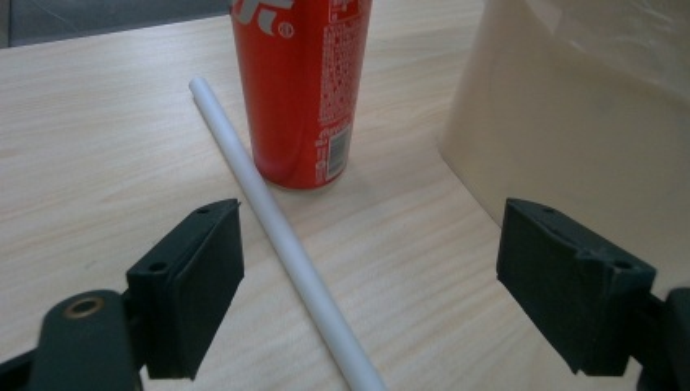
**Question:** When you look at this photo, can you tell me which of the two, the bin wall seen at x=588, y=106 or point x=625, y=308, is positioned farther away from the camera that took it?
**Answer:** The bin wall seen at x=588, y=106

**Question:** Compute the depth of the straw seen at x=279, y=228 in camera coordinates.
**Answer:** 7.2 inches

**Question:** Can you tell how far point x=51, y=220 is from the camera?
**Answer:** 7.0 inches

**Question:** Camera-to-can seen at x=300, y=83 range?
**Answer:** 5.9 inches

